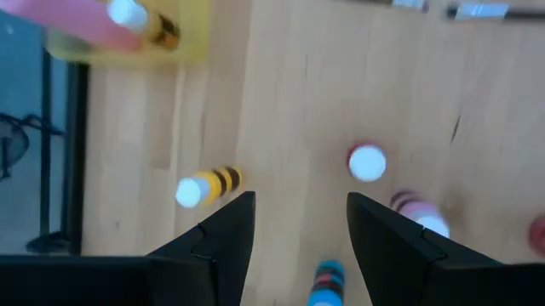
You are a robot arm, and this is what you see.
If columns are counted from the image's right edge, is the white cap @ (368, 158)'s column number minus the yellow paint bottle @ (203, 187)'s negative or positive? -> Negative
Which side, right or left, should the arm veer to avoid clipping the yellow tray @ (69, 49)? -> Right
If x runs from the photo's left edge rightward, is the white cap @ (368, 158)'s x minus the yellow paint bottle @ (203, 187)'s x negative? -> No
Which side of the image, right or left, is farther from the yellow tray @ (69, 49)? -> Right
